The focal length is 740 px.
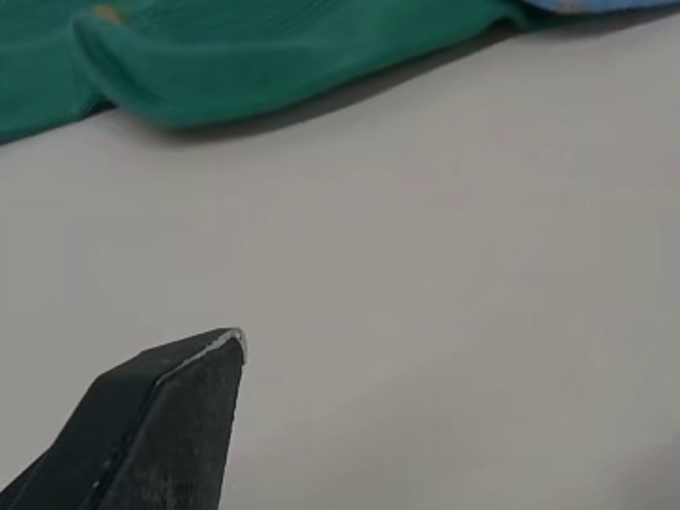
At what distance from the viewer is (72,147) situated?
0.800 feet

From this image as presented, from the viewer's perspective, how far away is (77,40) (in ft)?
0.78

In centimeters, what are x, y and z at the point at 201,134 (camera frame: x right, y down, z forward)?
(-4.2, -3.7, 23.7)

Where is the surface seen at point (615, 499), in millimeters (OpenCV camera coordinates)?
(42, 37, 107)

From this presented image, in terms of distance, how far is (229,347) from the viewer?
0.10m

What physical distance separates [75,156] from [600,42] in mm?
173

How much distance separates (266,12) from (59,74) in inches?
2.94

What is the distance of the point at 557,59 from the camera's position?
24.1 centimetres

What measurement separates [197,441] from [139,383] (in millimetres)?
12

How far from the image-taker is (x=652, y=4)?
251 mm

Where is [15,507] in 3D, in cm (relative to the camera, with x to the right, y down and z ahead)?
(-2.6, 2.1, 6.4)

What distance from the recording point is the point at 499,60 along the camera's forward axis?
0.24 metres

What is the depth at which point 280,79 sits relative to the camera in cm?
23.3

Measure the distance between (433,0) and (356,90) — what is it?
0.04m

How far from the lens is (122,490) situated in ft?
0.21

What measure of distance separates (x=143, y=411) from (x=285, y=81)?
17.4 cm

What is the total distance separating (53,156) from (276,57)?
75 millimetres

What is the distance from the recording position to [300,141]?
227mm
